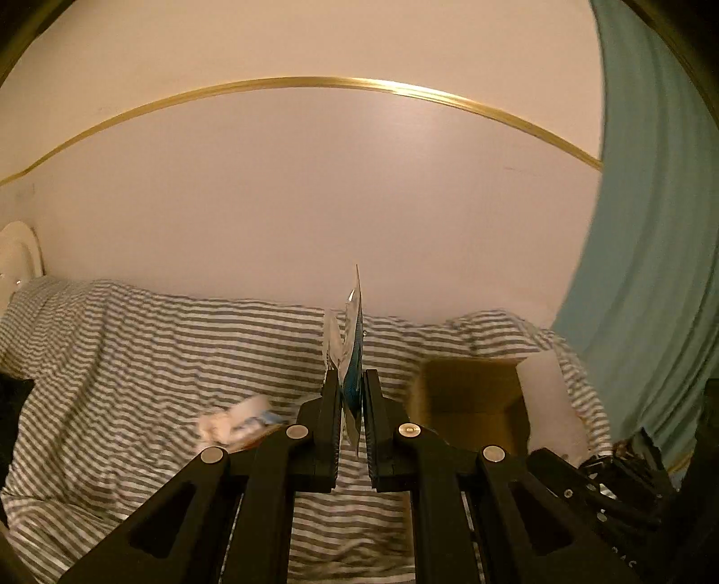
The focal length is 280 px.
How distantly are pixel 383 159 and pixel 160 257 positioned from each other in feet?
1.754

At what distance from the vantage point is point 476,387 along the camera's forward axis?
15.81 inches

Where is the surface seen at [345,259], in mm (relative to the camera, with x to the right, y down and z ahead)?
(-13, -85, 530)

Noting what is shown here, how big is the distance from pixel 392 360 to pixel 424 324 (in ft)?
0.393

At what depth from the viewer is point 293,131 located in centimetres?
40.4

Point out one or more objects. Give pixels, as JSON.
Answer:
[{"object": "blue packet", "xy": [354, 360]}]

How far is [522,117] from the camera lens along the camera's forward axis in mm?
354

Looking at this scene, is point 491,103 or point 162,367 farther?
point 162,367

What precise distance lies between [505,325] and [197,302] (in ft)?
2.102

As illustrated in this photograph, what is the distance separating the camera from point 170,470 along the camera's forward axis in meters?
0.290

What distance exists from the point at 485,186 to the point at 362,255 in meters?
0.277

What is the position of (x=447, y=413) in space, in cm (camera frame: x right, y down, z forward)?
(17.0, 19.5, 44.8)

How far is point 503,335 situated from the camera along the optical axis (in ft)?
1.568

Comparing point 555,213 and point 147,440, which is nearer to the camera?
point 147,440

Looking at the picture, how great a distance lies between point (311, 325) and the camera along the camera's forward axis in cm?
50.5

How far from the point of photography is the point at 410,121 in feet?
1.287

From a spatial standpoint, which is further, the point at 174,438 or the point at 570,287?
the point at 570,287

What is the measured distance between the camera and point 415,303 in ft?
1.897
